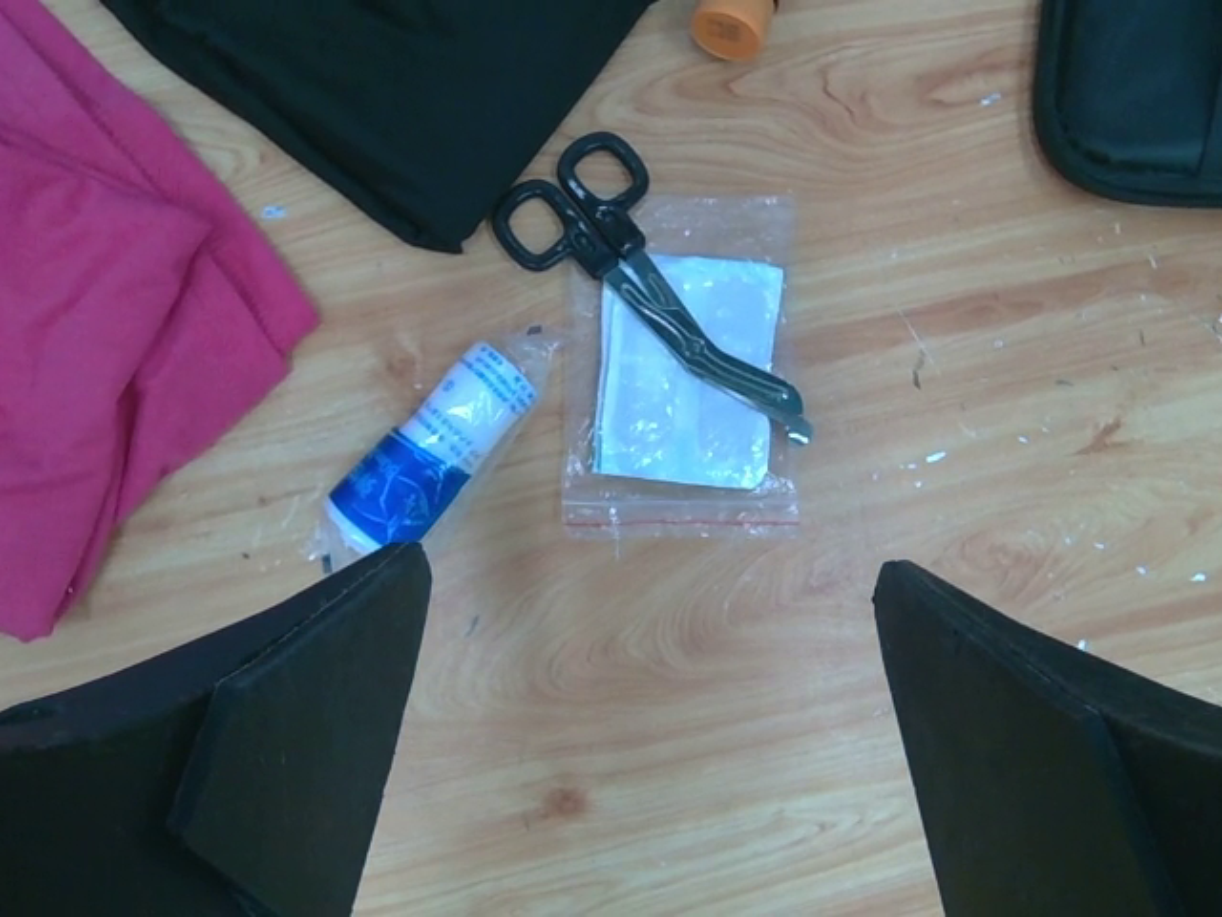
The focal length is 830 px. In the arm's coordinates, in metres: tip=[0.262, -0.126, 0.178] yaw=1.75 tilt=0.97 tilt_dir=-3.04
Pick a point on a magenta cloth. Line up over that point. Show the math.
Magenta cloth: at (73, 316)
Going straight down, the gripper lands at: (606, 557)
Offset right in the image: about -0.181 m
Offset up in the image: about 0.078 m
Image right, in the arm's axes = (cos(yaw), sin(yaw)) = (cos(1.75), sin(1.75)) = (-0.178, 0.984)
Image up, in the arm's axes = (-sin(yaw), cos(yaw)) = (-0.984, -0.178)
Move = offset right * image right + offset up * image up = -0.181 * (-0.178, 0.984) + 0.078 * (-0.984, -0.178) = (-0.045, -0.192) m
Target = tip + move = (0.262, -0.126) + (-0.045, -0.192) = (0.217, -0.318) m
Distance to move = sqrt((-0.045)^2 + (-0.192)^2) = 0.197 m
Lined up already (within 0.02 m)? 0.197 >= 0.02, so no
